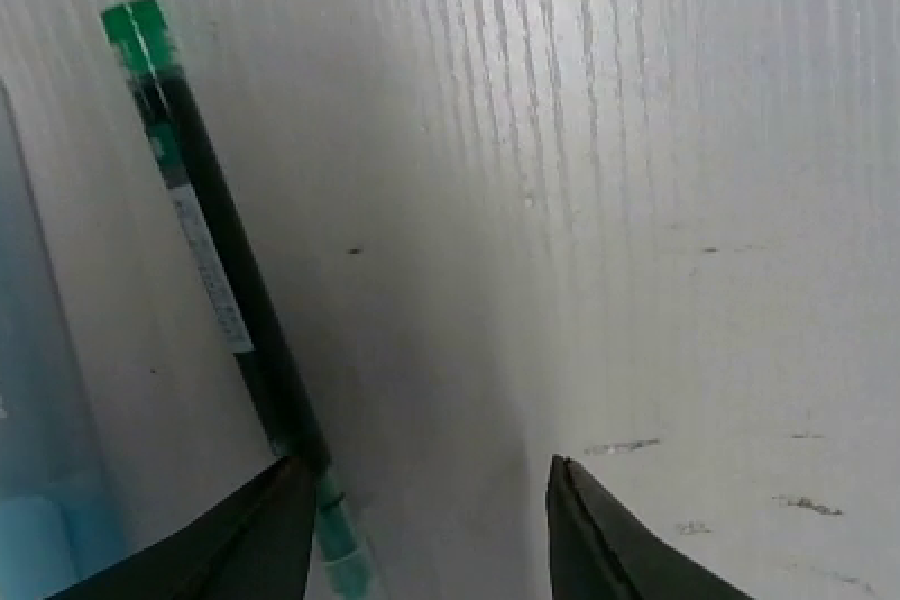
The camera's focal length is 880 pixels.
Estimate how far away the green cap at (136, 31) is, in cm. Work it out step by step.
True size ≈ 1.1 cm
Edges: (127, 3), (151, 73)
Size in pixels = √((151 − 127)² + (73 − 3)²) = 74 px
Depth = focal length × true size ÷ size in pixels = 880 × 1.1 ÷ 74 = 13.1 cm
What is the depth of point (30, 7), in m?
0.142
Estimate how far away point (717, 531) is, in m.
0.186
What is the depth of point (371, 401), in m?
0.169
